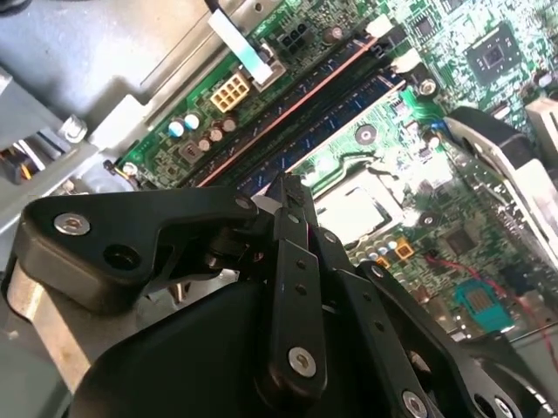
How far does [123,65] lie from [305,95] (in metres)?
0.109

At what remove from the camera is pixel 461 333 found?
0.233 metres

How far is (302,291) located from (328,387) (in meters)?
0.022

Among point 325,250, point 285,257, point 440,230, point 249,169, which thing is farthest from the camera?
point 440,230

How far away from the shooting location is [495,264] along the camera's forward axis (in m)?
0.244

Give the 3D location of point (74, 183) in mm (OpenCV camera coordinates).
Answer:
(-128, -16, 214)

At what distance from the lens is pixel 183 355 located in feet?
0.197

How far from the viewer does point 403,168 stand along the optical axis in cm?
20.5

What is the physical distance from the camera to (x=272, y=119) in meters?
0.162

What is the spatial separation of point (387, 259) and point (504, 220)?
78 millimetres

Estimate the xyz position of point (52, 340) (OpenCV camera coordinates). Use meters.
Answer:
(-0.042, 0.025, 0.064)

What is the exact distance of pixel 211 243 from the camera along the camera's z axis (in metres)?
0.106

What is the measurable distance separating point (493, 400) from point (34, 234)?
0.339ft

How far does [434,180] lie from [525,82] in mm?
67

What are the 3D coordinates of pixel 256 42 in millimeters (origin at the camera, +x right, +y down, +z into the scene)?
(-10, -82, 168)

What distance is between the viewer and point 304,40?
157 mm

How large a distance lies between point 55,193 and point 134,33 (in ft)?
0.325

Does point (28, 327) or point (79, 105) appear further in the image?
point (79, 105)

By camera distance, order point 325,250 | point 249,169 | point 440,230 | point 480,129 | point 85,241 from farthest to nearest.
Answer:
point 440,230, point 249,169, point 480,129, point 325,250, point 85,241

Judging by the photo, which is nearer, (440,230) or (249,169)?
(249,169)

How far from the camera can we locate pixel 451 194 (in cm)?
21.5

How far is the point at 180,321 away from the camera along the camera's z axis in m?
0.067

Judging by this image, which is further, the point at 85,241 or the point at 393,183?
the point at 393,183
